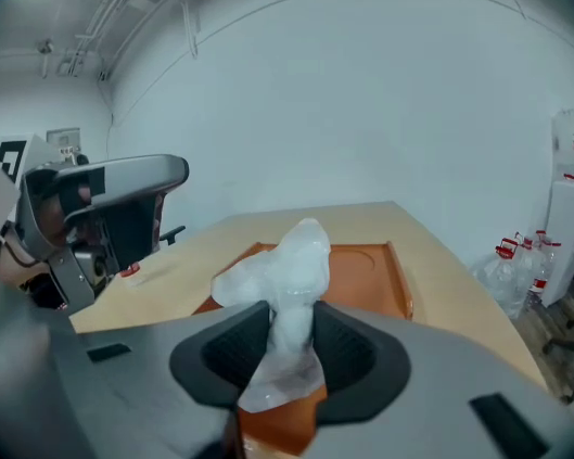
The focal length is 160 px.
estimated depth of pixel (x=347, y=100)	68.4 centimeters
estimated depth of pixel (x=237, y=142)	95.6 centimeters
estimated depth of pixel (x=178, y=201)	131.7 centimeters
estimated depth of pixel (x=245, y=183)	104.6 centimeters
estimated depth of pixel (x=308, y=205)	96.4 centimeters
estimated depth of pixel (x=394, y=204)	72.8 centimeters
